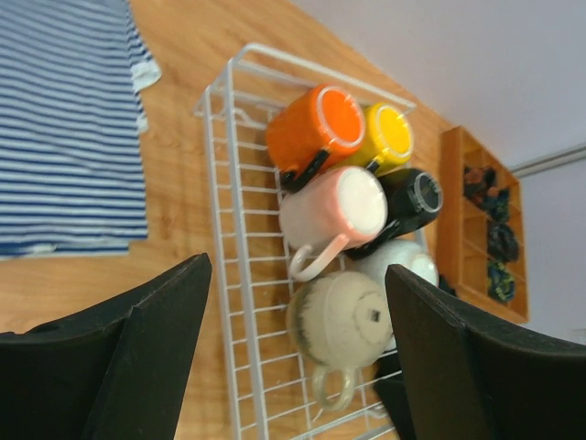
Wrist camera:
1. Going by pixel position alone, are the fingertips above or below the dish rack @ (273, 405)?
Above.
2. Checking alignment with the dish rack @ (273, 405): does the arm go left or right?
Left.
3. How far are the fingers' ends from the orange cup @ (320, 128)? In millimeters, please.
Approx. 243mm.
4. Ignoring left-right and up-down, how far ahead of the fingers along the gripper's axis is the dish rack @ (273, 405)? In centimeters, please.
Approx. 1.8cm.
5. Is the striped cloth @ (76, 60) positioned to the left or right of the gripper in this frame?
Left.
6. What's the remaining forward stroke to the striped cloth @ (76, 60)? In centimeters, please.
Approx. 26.0cm.
